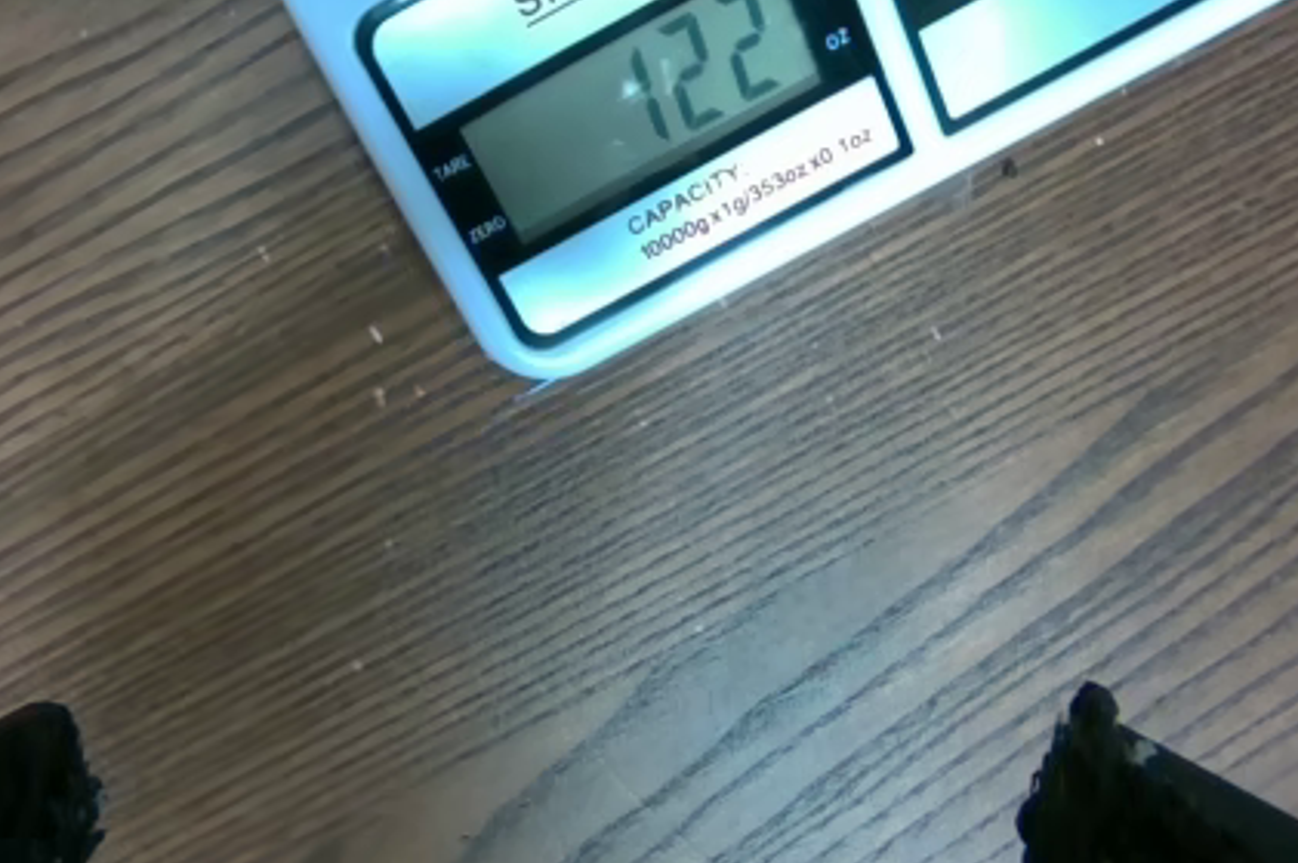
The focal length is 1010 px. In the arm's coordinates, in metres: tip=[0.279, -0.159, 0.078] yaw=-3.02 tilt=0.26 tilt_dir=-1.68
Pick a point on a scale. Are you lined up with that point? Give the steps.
Scale: pixel (673, 53)
Going straight down, the gripper lands at: (549, 500)
Offset right in the picture ~ 0.018 m
Offset up in the picture ~ 0.074 m
Picture right, in the arm's axes = (cos(yaw), sin(yaw)) = (cos(-3.02), sin(-3.02)) = (-0.993, -0.121)
Picture up, in the arm's axes = (-sin(yaw), cos(yaw)) = (0.121, -0.993)
Move = offset right * picture right + offset up * picture up = 0.018 * (-0.993, -0.121) + 0.074 * (0.121, -0.993) = (-0.009, -0.076) m
New position = tip + move = (0.279, -0.159) + (-0.009, -0.076) = (0.270, -0.235) m
Distance to move = sqrt((-0.009)**2 + (-0.076)**2) = 0.077 m
Lined up (within 0.02 m)? 0.077 >= 0.02, so no
